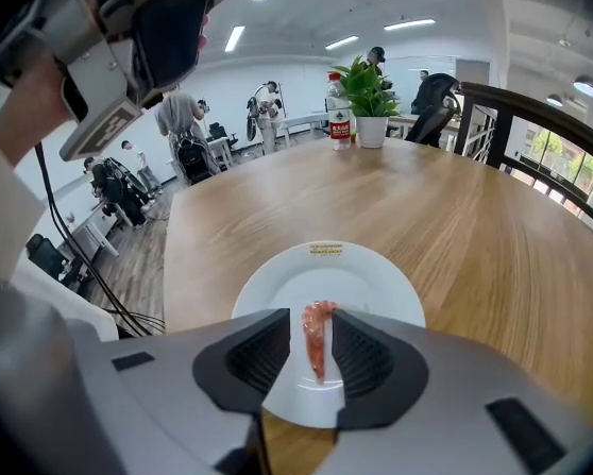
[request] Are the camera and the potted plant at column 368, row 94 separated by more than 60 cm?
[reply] no
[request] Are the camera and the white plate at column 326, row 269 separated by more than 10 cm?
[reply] yes
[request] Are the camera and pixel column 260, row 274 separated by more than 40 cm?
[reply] no
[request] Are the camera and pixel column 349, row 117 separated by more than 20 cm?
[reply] yes
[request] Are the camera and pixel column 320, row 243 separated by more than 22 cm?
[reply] no
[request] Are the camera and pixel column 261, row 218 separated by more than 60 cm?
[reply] no
